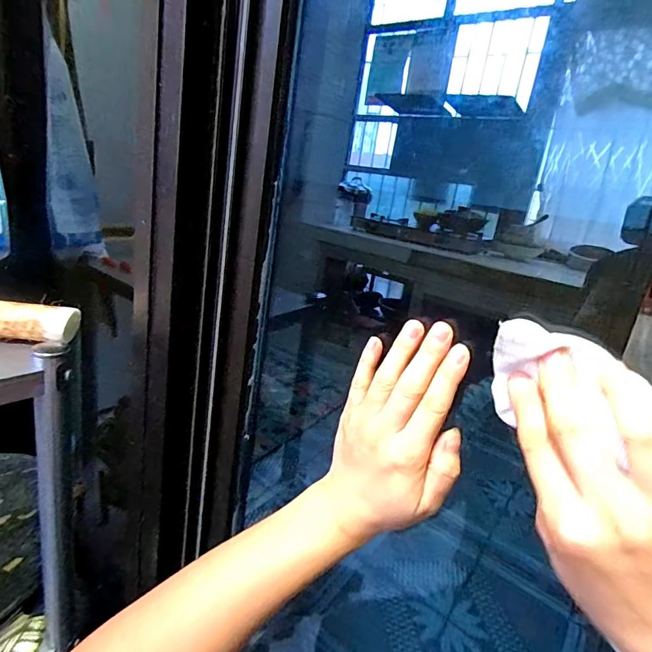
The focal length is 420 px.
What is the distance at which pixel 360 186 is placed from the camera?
237.4cm

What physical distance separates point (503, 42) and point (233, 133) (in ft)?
7.741

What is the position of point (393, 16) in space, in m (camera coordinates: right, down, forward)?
(0.370, -1.723, 2.231)

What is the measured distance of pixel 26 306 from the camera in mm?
413

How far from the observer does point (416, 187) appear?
8.051 ft

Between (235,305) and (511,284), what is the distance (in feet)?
6.262

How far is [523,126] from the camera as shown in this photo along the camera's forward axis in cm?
207.8

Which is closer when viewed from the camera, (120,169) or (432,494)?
(432,494)

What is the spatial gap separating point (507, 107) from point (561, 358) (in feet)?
7.551

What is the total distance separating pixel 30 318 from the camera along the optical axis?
0.400 m

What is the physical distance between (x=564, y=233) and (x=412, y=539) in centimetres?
160.2

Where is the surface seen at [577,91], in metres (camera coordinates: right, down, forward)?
(1.118, -1.055, 1.864)

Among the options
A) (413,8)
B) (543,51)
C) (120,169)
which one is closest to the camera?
(120,169)

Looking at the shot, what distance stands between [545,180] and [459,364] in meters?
2.123

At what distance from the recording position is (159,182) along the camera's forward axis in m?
0.345

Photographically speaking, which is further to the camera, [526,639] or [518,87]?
[518,87]

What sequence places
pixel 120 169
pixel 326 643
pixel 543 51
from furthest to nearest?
pixel 543 51 > pixel 326 643 > pixel 120 169

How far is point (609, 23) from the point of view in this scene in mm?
1726

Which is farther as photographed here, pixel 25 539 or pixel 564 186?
pixel 564 186

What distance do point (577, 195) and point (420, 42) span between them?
1.148 metres

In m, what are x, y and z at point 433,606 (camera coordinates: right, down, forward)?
(0.256, 0.669, 1.079)

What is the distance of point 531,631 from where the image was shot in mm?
1039

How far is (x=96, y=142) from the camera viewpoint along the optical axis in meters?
0.717
